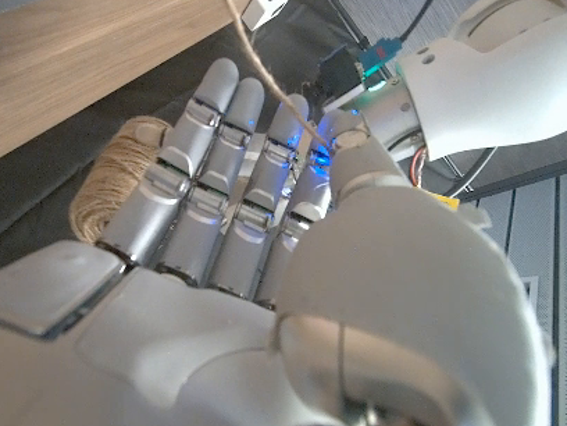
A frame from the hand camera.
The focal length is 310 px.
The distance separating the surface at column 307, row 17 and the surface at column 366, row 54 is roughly 34 in.
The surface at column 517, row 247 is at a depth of 72 in.
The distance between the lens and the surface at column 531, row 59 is 8 in.
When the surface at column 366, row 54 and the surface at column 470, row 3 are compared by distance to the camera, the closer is the surface at column 366, row 54.
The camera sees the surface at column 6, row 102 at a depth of 14 in.
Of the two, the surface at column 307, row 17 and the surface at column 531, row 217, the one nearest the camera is the surface at column 307, row 17.
